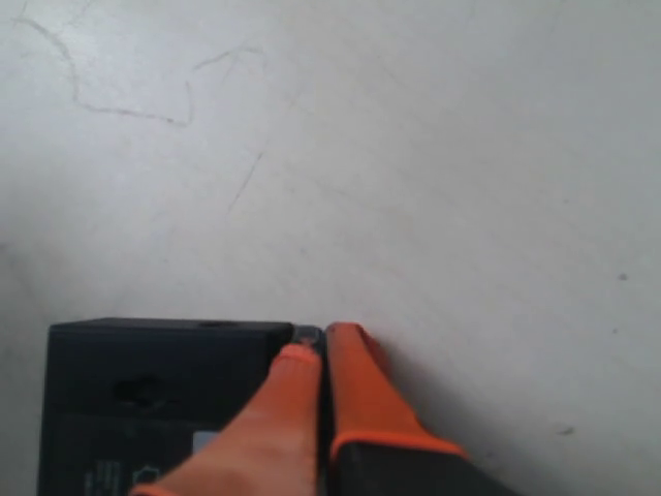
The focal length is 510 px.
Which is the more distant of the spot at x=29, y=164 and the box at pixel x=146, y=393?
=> The spot at x=29, y=164.
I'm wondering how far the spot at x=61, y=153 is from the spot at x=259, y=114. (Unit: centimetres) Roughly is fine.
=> About 6 centimetres.
